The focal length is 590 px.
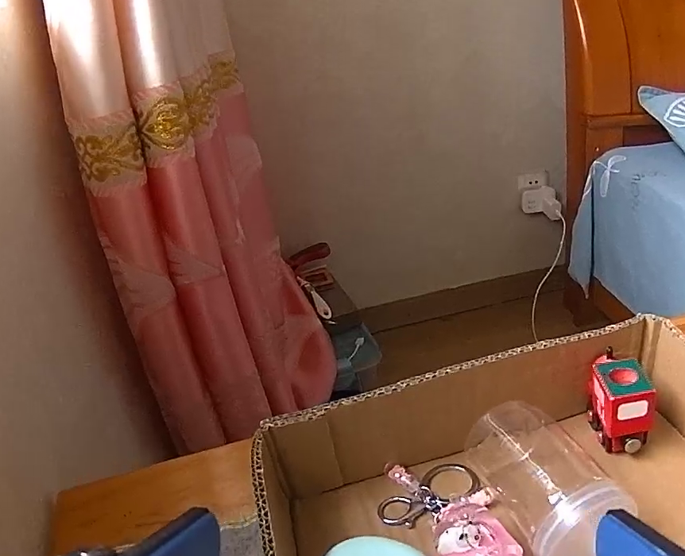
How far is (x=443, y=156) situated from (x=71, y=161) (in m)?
0.919

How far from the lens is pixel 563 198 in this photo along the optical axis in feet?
4.748

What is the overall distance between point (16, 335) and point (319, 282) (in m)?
0.916

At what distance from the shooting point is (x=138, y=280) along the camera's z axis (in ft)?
1.979

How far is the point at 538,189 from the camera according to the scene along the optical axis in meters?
1.416

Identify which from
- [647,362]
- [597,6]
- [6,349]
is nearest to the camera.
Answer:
[647,362]

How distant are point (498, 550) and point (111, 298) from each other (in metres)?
0.567

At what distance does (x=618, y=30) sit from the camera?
43.91 inches

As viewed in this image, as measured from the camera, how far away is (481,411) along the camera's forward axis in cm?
33.2

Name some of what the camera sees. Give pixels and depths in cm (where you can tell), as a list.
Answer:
- cardboard box [455,390]: 32.2 cm
- pink curtain [177,239]: 60.4 cm
- pink keychain [479,549]: 24.6 cm
- clear jar [547,489]
- red toy train [620,407]: 29.2 cm

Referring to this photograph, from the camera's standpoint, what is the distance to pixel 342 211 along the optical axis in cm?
136.3

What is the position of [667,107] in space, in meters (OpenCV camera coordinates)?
(0.681, -0.397, 1.111)

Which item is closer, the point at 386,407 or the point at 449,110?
the point at 386,407

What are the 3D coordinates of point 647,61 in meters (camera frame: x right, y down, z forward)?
(0.656, -0.514, 1.142)

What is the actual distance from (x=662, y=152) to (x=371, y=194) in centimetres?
66.5

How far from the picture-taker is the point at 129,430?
24.25 inches

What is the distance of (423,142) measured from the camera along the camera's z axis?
133.1 centimetres

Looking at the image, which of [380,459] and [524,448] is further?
[380,459]
